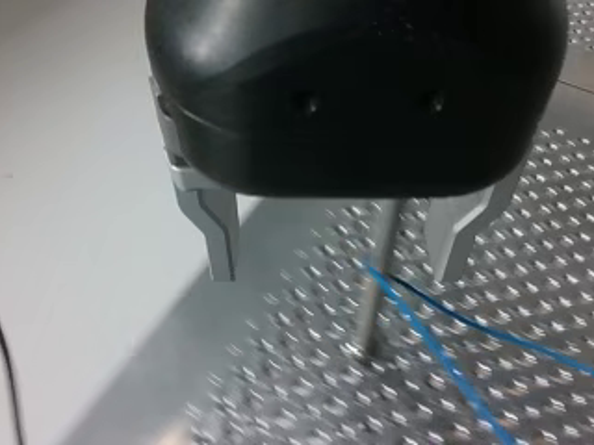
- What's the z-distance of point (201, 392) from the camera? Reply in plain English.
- Roughly 30.3cm from the viewpoint.
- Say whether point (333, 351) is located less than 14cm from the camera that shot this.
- No.
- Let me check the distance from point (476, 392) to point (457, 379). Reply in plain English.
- About 1.3cm.
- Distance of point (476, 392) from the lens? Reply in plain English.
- 30.5cm from the camera.
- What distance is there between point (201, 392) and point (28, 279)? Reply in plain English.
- Close to 13.5cm.
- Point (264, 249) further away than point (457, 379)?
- Yes.
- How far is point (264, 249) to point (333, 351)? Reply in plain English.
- 8.4cm
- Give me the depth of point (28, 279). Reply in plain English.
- Roughly 34.7cm from the viewpoint.
